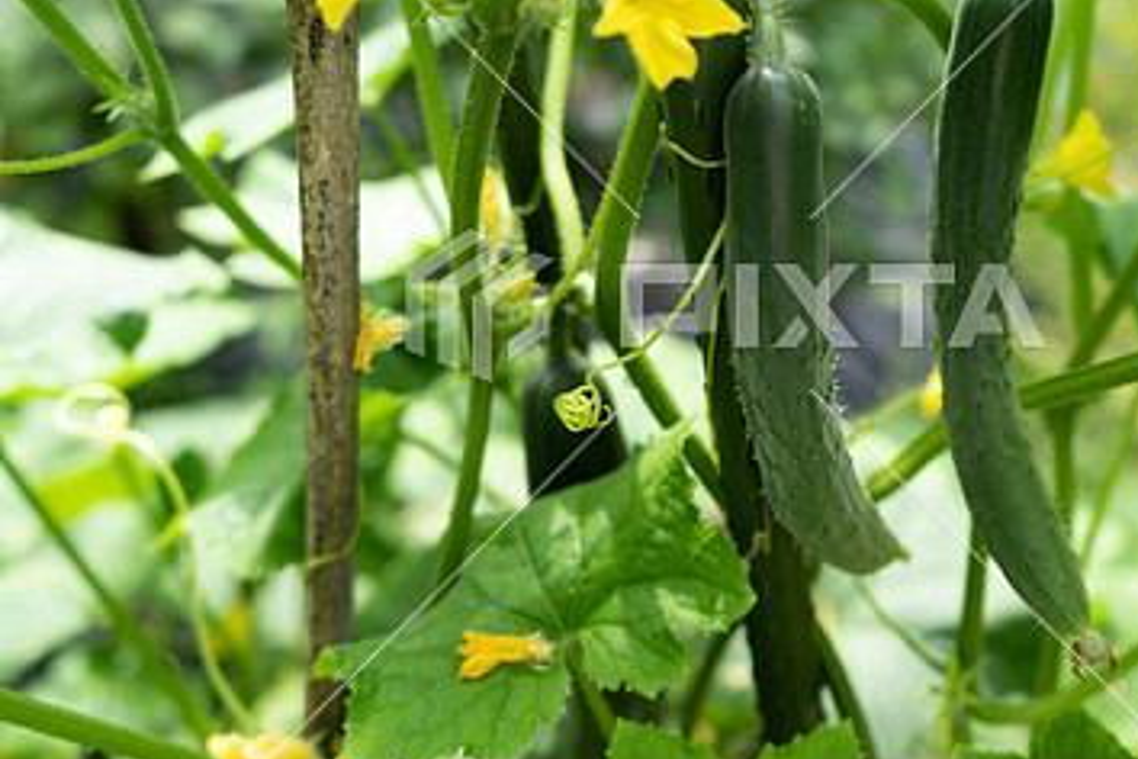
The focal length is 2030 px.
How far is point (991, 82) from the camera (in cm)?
55.3
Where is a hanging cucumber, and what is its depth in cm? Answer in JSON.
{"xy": [985, 239], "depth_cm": 56.8}
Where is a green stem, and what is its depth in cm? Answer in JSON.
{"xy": [1133, 371], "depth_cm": 59.9}
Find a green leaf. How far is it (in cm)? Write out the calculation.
Location: (560, 596)
Opposite edges: (345, 750), (705, 522)
Span in pixels = √((705 - 345)² + (750 - 522)²) = 426 px
True span ≈ 12.8 cm
Distance from the camera = focal length × true span / span in pixels = 2030 × 12.8 / 426 = 61.0 cm
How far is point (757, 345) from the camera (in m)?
0.563
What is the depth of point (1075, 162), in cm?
70.3
